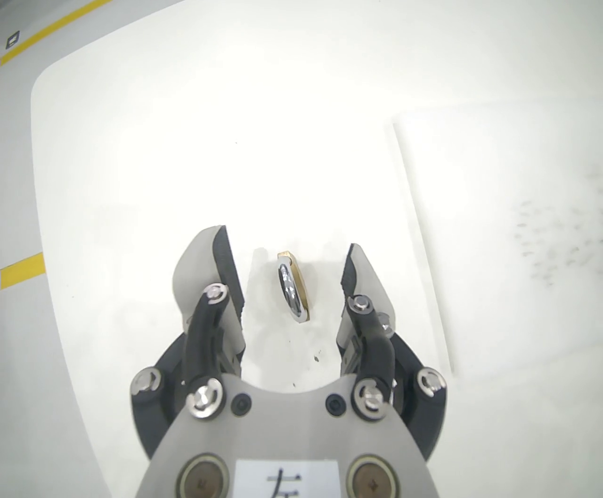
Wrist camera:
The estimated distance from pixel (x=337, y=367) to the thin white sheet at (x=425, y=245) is 0.110 metres.
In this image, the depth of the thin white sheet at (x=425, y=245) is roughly 0.164 metres.
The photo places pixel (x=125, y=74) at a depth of 0.196 metres.
